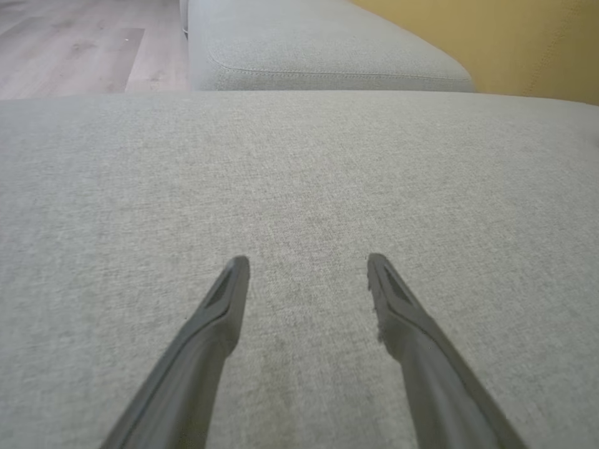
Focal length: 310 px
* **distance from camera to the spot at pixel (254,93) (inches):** 11.9
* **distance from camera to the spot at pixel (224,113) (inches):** 10.1
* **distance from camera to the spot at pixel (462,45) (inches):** 28.0
